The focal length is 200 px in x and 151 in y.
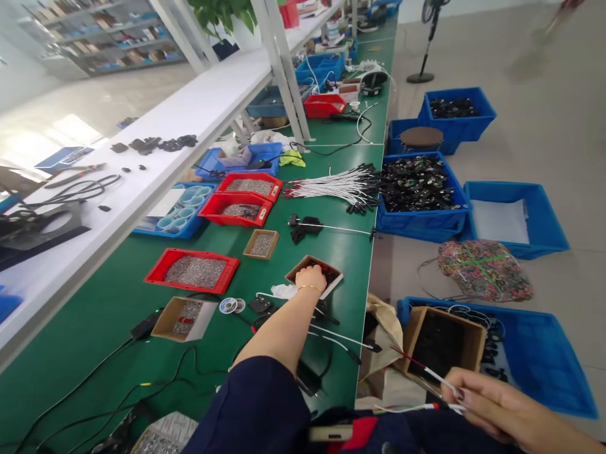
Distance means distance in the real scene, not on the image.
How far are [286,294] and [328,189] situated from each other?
580 millimetres

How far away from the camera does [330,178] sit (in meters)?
0.973

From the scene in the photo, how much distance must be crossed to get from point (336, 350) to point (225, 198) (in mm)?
827

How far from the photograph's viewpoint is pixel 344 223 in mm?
797

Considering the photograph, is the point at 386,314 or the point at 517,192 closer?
the point at 386,314

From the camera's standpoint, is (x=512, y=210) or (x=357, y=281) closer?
(x=357, y=281)

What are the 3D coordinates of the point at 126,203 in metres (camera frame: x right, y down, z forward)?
(-0.327, -0.060, 0.394)

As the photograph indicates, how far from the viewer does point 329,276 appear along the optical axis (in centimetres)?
65.9

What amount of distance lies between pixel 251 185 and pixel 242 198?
0.096 m

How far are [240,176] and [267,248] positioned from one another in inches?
18.35

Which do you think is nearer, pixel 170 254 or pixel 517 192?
pixel 170 254

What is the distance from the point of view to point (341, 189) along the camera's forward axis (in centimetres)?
86.8

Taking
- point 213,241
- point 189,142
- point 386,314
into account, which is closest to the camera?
point 189,142

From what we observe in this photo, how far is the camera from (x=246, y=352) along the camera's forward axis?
11.55 inches

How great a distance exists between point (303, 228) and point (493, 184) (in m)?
1.400

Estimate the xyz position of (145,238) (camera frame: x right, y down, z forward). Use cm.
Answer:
(-69.9, 6.4, 94.4)

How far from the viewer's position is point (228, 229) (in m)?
0.898

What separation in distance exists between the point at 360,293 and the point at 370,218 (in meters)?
0.367

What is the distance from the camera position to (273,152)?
3.620ft

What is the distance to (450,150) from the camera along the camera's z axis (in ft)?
5.593

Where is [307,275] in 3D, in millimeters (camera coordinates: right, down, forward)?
(14, 189, 595)

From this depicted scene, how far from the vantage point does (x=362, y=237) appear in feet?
2.406

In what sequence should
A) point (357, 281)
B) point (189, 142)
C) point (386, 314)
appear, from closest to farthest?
point (189, 142)
point (357, 281)
point (386, 314)
